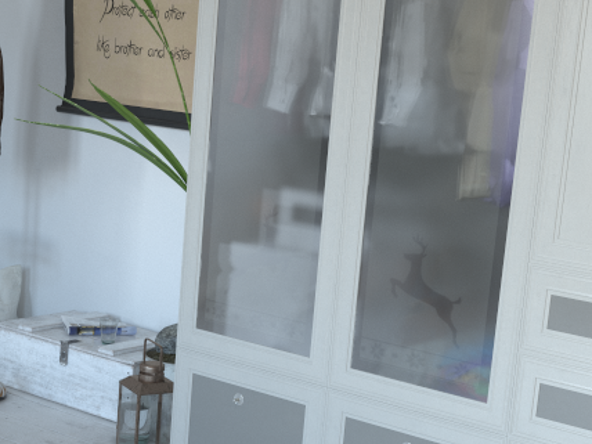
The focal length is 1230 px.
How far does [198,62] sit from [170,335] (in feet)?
3.14

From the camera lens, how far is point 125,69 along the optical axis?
4200 millimetres

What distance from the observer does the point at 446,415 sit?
2.68 meters

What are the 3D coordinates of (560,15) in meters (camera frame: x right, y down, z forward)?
(0.53, -0.41, 2.48)

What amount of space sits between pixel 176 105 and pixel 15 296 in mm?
1006

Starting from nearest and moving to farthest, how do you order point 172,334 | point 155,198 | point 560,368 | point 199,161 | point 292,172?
point 560,368, point 199,161, point 172,334, point 155,198, point 292,172

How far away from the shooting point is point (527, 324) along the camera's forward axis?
8.38ft

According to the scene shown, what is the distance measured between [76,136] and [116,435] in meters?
1.34

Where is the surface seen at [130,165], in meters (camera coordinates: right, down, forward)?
(-0.56, -0.19, 4.24)

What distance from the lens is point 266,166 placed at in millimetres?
5969

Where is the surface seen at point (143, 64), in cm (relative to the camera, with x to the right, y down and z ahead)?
(-51, -52, 415)

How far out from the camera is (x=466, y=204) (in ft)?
17.4

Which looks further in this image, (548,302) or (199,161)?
(199,161)

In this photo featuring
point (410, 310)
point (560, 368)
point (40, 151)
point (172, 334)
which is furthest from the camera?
point (410, 310)

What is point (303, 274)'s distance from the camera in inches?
220

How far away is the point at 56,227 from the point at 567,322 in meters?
2.45

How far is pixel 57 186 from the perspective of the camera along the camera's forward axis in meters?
4.47

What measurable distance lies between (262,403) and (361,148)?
690 millimetres

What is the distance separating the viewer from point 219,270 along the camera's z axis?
5.56 m

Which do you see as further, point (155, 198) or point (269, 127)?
point (269, 127)

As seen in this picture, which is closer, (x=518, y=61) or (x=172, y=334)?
(x=172, y=334)

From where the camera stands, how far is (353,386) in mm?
2830

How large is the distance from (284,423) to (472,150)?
236 cm
